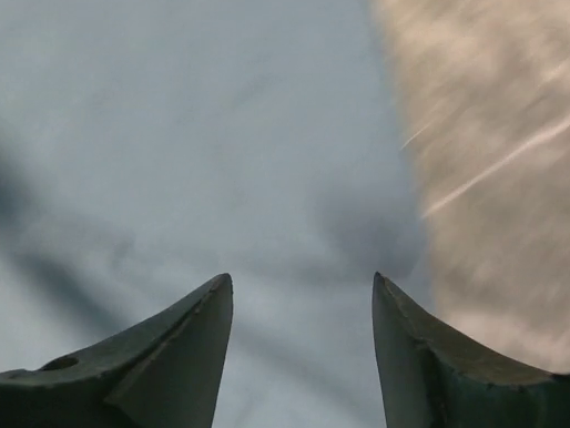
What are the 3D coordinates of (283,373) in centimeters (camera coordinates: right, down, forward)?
(-0.1, 8.8, 23.9)

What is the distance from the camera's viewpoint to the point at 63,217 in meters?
0.23

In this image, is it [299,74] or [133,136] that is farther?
[133,136]

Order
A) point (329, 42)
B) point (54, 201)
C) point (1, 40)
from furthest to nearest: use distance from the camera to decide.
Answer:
point (54, 201)
point (1, 40)
point (329, 42)

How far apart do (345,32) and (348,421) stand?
20.5 centimetres

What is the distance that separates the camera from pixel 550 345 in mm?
210

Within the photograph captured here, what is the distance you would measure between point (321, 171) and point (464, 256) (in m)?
0.08

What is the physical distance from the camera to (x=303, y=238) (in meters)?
0.21

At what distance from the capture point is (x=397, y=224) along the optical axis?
0.20 metres

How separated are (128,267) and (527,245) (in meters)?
0.20

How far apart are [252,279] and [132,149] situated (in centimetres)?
8.5

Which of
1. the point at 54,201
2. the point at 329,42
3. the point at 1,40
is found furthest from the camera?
the point at 54,201

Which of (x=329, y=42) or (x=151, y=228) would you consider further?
(x=151, y=228)

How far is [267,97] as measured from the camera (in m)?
0.19

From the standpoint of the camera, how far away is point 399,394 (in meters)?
0.09

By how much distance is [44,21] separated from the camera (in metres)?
0.20

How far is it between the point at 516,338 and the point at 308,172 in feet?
0.44

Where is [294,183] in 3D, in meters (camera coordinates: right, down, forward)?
(0.005, -0.014, 0.203)

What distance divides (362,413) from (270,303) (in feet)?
0.28

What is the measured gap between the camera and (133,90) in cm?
20.0

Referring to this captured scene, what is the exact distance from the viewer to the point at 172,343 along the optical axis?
9.0 centimetres

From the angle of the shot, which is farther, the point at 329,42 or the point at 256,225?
the point at 256,225

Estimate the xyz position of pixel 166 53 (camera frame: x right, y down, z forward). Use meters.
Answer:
(-0.050, -0.069, 0.193)
